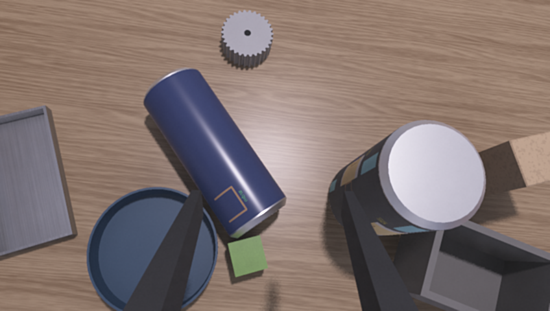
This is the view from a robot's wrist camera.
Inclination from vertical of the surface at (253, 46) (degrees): 90
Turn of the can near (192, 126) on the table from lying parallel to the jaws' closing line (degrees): 55
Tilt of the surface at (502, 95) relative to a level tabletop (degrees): 0
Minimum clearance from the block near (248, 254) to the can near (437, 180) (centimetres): 6.7
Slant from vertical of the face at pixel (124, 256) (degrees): 90
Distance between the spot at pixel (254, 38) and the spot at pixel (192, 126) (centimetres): 11.0
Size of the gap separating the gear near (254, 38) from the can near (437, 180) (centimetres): 12.3
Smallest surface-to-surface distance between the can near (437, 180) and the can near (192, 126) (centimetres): 4.1
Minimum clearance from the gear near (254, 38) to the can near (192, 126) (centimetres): 3.7
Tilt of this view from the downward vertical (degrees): 15
